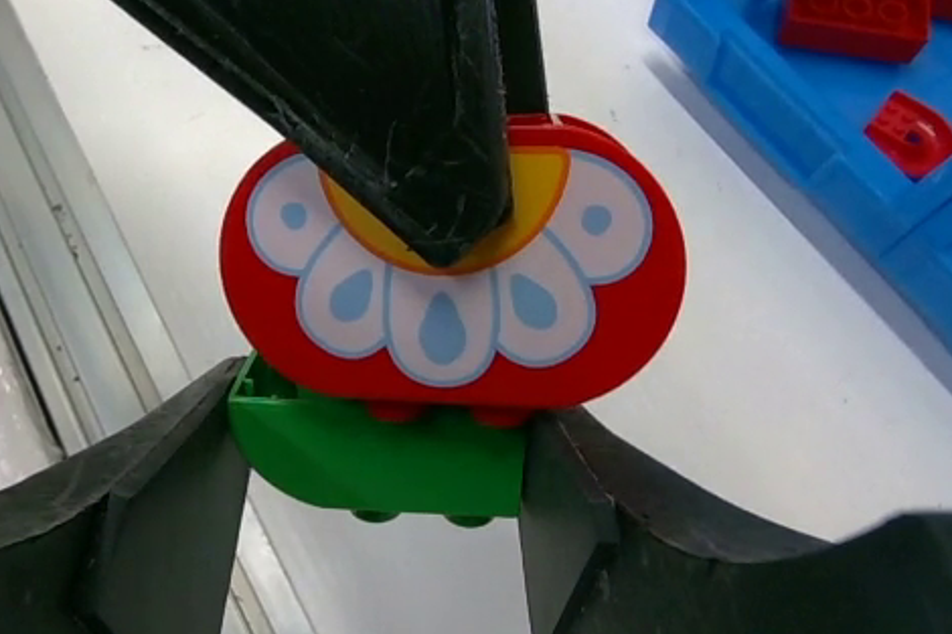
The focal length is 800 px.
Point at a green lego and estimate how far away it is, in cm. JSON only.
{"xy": [319, 446], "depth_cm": 12.8}
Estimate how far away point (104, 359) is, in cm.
36.5
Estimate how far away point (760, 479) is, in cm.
32.2
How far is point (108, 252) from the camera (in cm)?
38.6
